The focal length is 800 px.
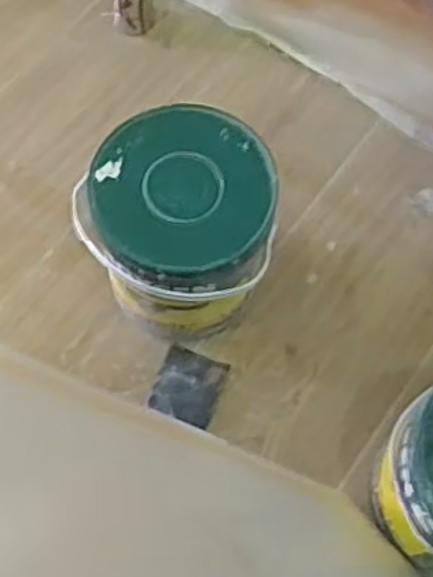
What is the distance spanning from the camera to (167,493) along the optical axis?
459 millimetres

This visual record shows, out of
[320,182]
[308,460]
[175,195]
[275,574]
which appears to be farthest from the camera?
[320,182]

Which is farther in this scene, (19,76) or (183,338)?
(19,76)

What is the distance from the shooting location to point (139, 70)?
3.307 ft

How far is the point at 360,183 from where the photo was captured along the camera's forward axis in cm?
95.8

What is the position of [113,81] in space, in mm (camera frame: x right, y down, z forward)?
(-132, -265, 1005)

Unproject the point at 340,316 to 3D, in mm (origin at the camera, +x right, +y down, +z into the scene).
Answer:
(137, 30, 904)

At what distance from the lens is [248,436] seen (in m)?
0.84

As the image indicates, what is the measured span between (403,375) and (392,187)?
227 millimetres

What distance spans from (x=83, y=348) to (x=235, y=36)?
458 millimetres

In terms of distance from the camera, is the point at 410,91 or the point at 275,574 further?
the point at 410,91

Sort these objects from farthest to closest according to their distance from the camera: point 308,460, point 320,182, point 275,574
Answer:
1. point 320,182
2. point 308,460
3. point 275,574

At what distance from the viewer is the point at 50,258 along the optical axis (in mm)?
921

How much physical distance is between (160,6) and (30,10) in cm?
17.7

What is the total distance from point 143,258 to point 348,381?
0.979ft

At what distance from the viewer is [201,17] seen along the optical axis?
3.407 ft

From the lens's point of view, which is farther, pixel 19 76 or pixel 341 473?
pixel 19 76

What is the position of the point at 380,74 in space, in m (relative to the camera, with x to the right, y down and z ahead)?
(0.191, -0.250, 0.928)

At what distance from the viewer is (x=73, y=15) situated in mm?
1051

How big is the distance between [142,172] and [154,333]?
0.22 metres

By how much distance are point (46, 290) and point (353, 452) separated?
0.38m

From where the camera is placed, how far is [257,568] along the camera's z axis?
46.3 cm

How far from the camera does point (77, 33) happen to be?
1040 mm
